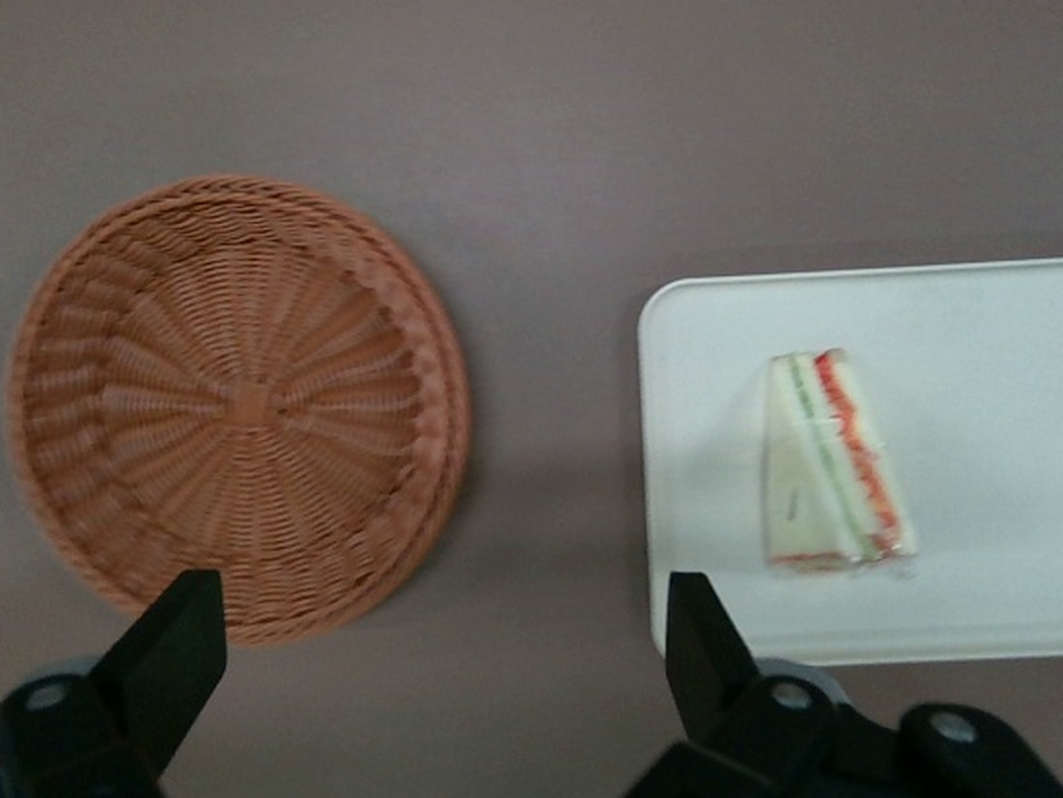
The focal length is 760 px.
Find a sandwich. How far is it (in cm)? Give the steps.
Position in the image: (832, 483)
Opposite edges: (762, 467), (884, 454)
Apparent size = √((884 - 762)² + (467 - 454)²) = 123 px
Real size ≈ 8.2 cm
Depth = focal length × real size / apparent size = 760 × 8.2 / 123 = 50.7 cm
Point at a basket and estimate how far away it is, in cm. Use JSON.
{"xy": [242, 419], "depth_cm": 51.2}
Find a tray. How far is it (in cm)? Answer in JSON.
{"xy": [1028, 349], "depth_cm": 50.2}
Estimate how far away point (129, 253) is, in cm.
48.0
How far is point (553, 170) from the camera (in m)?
0.507
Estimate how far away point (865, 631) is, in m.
0.510
